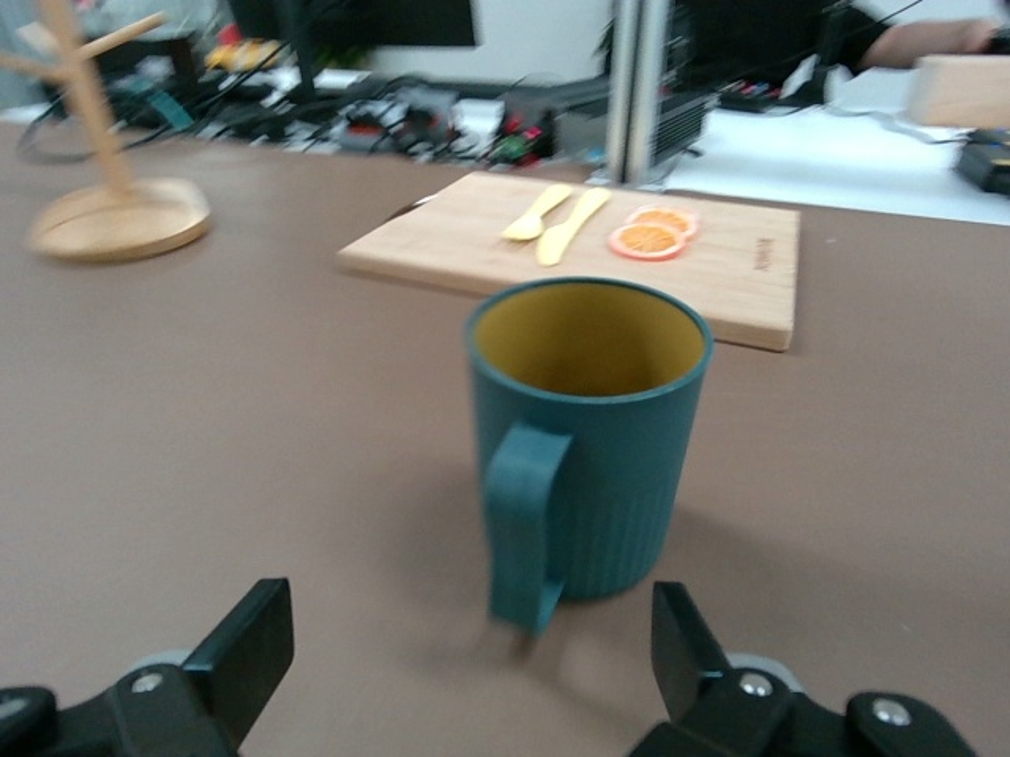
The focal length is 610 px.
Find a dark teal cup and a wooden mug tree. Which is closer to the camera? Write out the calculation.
Dark teal cup: pixel (587, 366), depth ≈ 25.0 cm
Wooden mug tree: pixel (120, 220), depth ≈ 55.7 cm
Compare the depths: 25.0 < 55.7
Closer to the camera: dark teal cup
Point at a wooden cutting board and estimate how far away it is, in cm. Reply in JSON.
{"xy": [734, 275], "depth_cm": 43.7}
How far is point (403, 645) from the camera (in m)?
0.216
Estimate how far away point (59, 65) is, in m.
0.548
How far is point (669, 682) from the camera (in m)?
0.133
